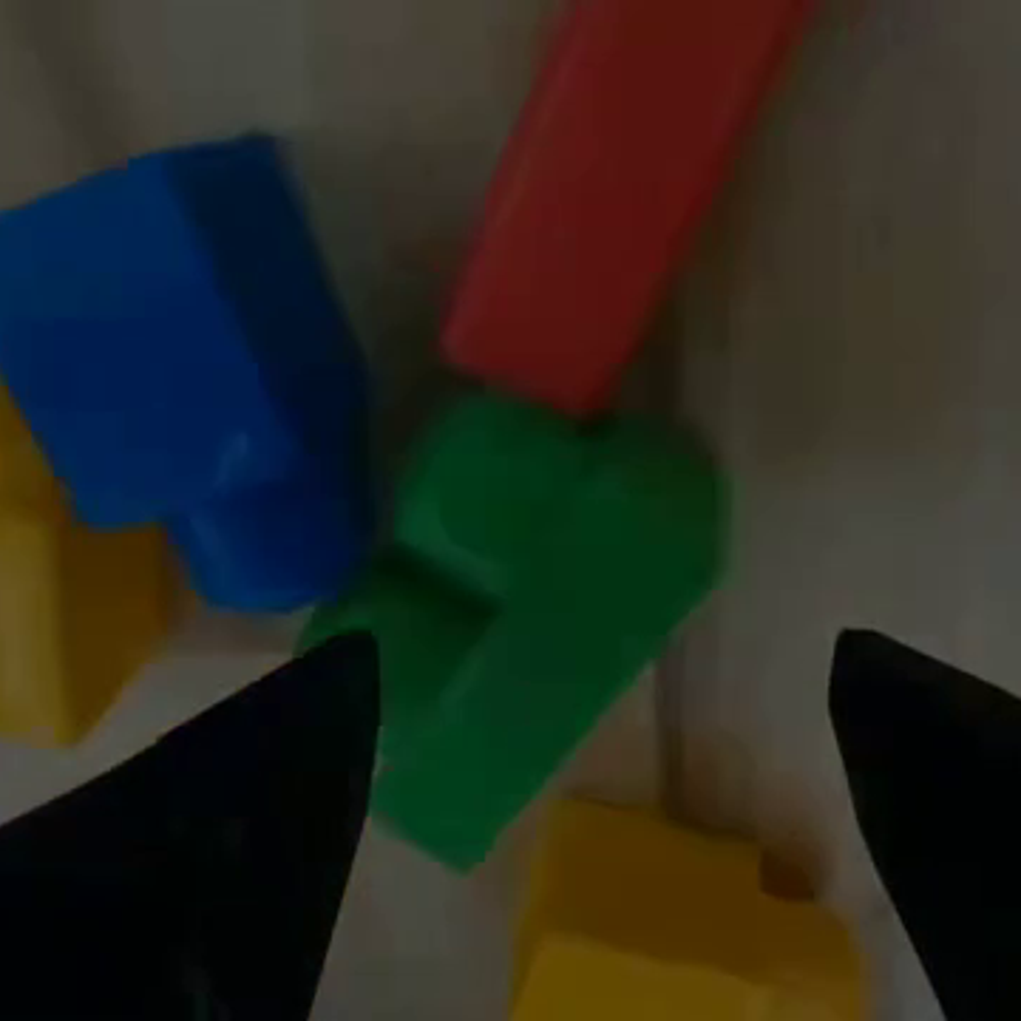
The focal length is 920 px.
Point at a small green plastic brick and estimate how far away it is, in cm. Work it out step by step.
Position in the image: (545, 577)
Endpoints: (399, 521), (616, 694)
Size in pixels = √((616 - 399)² + (694 - 521)²) = 278 px
True size ≈ 3.8 cm
Depth = focal length × true size / size in pixels = 920 × 3.8 / 278 = 12.6 cm
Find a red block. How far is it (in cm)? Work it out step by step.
Position in the image: (659, 69)
Endpoints: (520, 124), (698, 217)
Size in pixels = √((698 - 520)² + (217 - 124)²) = 201 px
True size ≈ 2.5 cm
Depth = focal length × true size / size in pixels = 920 × 2.5 / 201 = 11.4 cm
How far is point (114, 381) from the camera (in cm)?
11.1
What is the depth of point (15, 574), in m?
0.124
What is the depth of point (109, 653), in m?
0.138
